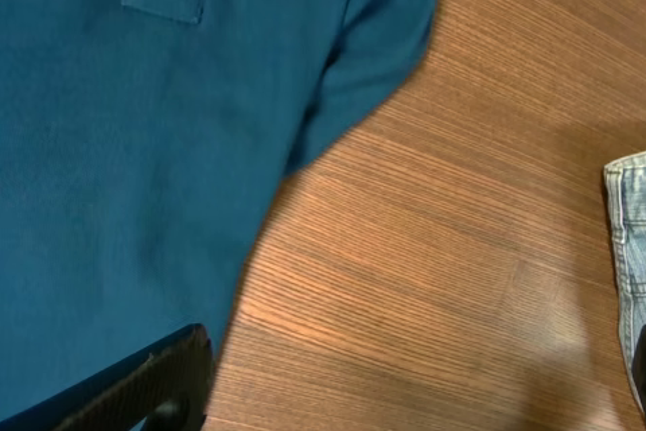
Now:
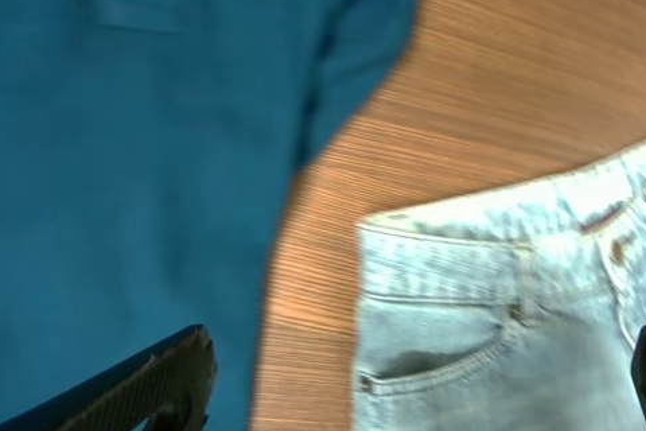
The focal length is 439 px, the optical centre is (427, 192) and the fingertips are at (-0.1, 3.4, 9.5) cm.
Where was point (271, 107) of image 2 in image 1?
[271, 107]
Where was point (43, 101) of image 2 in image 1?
[46, 71]
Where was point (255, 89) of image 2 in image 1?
[258, 87]
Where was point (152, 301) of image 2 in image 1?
[124, 285]
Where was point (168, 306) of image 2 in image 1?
[138, 295]
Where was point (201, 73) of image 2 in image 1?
[208, 64]
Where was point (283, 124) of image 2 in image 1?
[280, 126]
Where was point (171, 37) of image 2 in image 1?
[184, 25]
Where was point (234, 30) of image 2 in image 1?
[248, 27]
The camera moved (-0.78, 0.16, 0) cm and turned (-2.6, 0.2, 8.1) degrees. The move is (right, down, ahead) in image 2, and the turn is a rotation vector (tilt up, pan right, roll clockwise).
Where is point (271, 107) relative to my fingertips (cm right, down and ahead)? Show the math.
Match in image 1: (271, 107)
Lens distortion: small
Corrected for the turn = (271, 107) rotated by (2.6, -0.2, -8.1) degrees = (256, 109)
Parallax in x = 256 - 271 = -15 px
Pixels from centre = 256 - 427 = -171 px
Depth = (focal length · move right - pixels from centre · move ahead) / parallax = (439 · (-0.78) - (-171) · 0) / (-15) = (-342.42 - 0) / (-15) = -342.42 / (-15) = 22.8 cm
Right of the camera = (x - centre x) · depth / focal length = (271 - 427) · 22.8 / 439 = -8.1 cm
Down from the camera = (y - centre y) · depth / focal length = (107 - 192) · 22.8 / 439 = -4.4 cm
Offset = (right, down, depth) - fingertips = (-8.1, -4.4, 22.8) - (-0.1, 3.4, 9.5) = (-8.0, -7.8, 13.3) cm
Between the fingers? no
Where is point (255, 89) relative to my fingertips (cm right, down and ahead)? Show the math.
Match in image 1: (258, 87)
Lens distortion: small
Corrected for the turn = (258, 87) rotated by (2.6, -0.2, -8.1) degrees = (240, 91)
Parallax in x = 240 - 255 = -15 px
Pixels from centre = 240 - 427 = -187 px
Depth = (focal length · move right - pixels from centre · move ahead) / parallax = (439 · (-0.78) - (-187) · 0) / (-15) = (-342.42 - 0) / (-15) = -342.42 / (-15) = 22.8 cm
Right of the camera = (x - centre x) · depth / focal length = (255 - 427) · 22.8 / 439 = -8.9 cm
Down from the camera = (y - centre y) · depth / focal length = (89 - 192) · 22.8 / 439 = -5.3 cm
Offset = (right, down, depth) - fingertips = (-8.9, -5.3, 22.8) - (-0.1, 3.4, 9.5) = (-8.8, -8.7, 13.3) cm
Between the fingers? no
